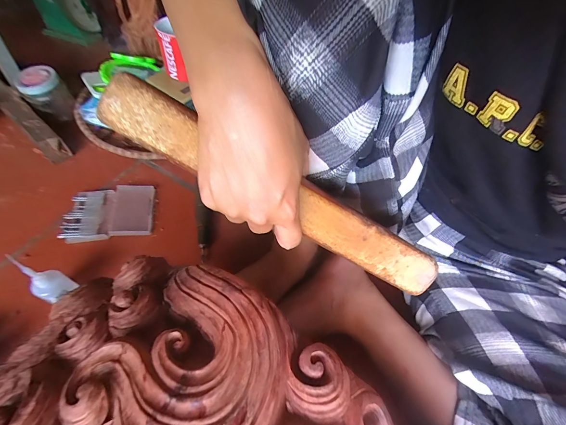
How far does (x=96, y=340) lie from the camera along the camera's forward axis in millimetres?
207

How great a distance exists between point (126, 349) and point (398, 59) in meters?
0.248

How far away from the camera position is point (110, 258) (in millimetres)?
462

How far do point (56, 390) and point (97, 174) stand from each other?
439mm

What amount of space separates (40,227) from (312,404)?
50.5 centimetres

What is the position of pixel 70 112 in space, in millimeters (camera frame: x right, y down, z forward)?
(-426, -201, 591)

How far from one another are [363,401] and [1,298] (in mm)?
489

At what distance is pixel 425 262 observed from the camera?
0.891ft

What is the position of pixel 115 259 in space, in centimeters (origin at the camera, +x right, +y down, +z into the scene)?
(-26.4, 7.4, 46.3)

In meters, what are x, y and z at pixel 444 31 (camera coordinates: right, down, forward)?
(0.094, -0.105, 0.171)

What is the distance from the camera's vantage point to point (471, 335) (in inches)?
13.07

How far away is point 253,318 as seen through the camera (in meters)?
0.212

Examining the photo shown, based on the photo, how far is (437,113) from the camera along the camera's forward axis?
0.227 m

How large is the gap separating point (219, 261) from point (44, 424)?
11.92 inches

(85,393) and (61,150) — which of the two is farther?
(61,150)

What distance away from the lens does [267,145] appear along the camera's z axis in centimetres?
17.8

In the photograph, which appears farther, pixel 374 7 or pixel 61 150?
pixel 61 150

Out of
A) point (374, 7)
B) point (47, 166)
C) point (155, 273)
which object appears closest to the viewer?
point (374, 7)

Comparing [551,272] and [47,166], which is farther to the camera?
[47,166]

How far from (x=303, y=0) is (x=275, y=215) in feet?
0.404

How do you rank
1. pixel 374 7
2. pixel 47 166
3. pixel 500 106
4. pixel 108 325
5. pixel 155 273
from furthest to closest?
pixel 47 166
pixel 155 273
pixel 108 325
pixel 500 106
pixel 374 7

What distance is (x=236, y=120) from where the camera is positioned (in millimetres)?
172

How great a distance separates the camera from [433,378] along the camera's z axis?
333mm
